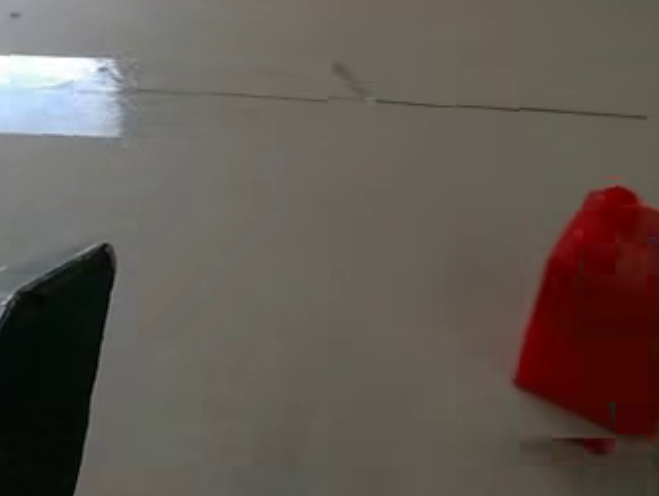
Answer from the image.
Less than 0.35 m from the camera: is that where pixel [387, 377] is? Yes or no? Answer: yes
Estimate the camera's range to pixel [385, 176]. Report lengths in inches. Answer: Around 8.9 in.
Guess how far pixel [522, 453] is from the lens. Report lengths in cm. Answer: Depth: 15.0 cm.
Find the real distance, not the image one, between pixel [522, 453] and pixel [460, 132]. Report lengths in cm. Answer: 12.4 cm
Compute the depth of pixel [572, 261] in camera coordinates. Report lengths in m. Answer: The camera is 0.145 m from pixel [572, 261].
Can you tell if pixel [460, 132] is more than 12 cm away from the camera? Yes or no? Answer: yes
